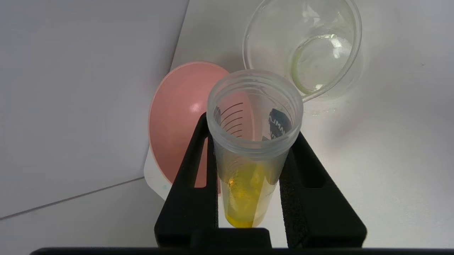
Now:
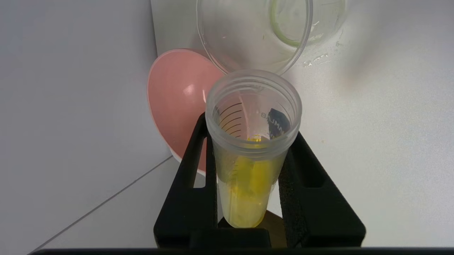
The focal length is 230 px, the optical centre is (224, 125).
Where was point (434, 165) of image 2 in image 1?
[418, 238]
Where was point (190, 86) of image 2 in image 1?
[198, 104]
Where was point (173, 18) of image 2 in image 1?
[200, 43]
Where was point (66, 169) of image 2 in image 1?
[31, 147]
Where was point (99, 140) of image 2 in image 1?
[81, 130]
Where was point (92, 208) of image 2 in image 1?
[35, 205]
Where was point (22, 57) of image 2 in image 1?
[51, 17]
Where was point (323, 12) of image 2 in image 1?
[340, 72]
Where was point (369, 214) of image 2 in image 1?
out of view
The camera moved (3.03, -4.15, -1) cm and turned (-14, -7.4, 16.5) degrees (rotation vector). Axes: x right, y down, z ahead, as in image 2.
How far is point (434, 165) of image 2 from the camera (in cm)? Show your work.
Match in image 1: (418, 238)
Lens distortion: small
Corrected for the turn = (418, 238) rotated by (14, 7.4, -16.5) degrees = (479, 119)
Parallax in y = 119 - 165 = -46 px
Pixels from centre = 119 - 125 = -6 px
Depth = (focal length · move down - pixels from centre · move ahead) / parallax = (230 · (-4.15) - (-6) · (-1)) / (-46) = (-954.5 - 6) / (-46) = -960.5 / (-46) = 20.9 cm
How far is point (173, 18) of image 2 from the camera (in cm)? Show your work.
Match in image 1: (200, 43)
Lens distortion: small
Corrected for the turn = (200, 43) rotated by (14, 7.4, -16.5) degrees = (195, -18)
Parallax in y = -18 - 18 = -36 px
Pixels from centre = -18 - 125 = -143 px
Depth = (focal length · move down - pixels from centre · move ahead) / parallax = (230 · (-4.15) - (-143) · (-1)) / (-36) = (-954.5 - 143) / (-36) = -1097.5 / (-36) = 30.5 cm
